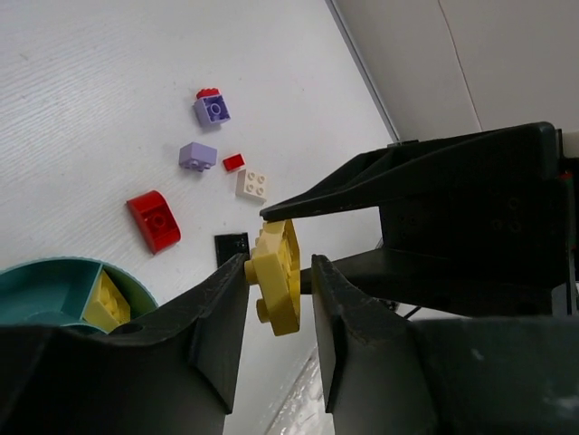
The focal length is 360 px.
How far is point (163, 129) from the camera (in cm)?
40.3
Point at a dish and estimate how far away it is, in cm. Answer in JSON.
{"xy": [36, 285], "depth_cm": 28.9}
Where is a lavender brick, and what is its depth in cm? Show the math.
Position in the image: (197, 156)
Opposite edges: (179, 152), (216, 162)
Size in pixels = sqrt((216 - 179)^2 + (162 - 152)^2) = 38 px
Real size: about 4.4 cm
Depth = focal length * real size / size in pixels = 360 * 4.4 / 38 = 41.7 cm
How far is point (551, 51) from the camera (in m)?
0.578
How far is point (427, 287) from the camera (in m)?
0.159
